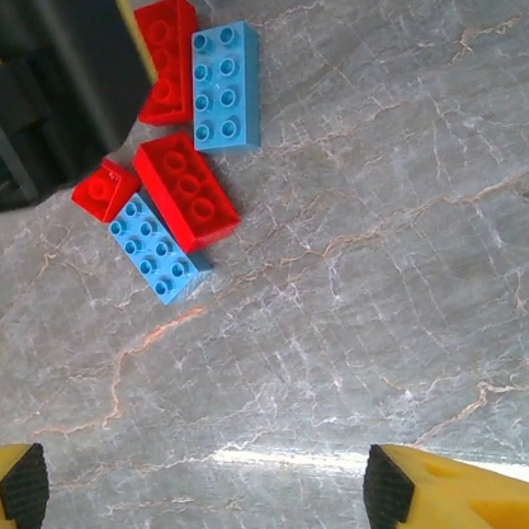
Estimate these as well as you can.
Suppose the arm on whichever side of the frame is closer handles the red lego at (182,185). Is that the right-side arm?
no
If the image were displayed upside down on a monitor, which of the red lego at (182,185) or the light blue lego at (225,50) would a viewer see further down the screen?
the light blue lego
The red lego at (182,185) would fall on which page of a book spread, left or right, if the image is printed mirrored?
right
